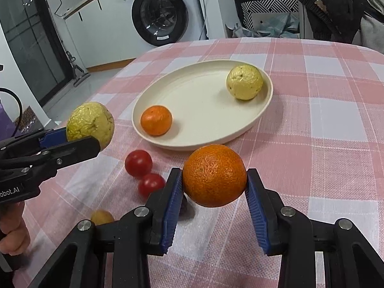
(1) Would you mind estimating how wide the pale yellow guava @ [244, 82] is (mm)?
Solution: About 49 mm
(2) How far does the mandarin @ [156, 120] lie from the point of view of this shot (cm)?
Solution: About 23.0 cm
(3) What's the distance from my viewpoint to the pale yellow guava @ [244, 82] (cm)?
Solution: About 23.6 cm
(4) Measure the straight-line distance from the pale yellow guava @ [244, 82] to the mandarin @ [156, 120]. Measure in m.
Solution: About 0.118 m
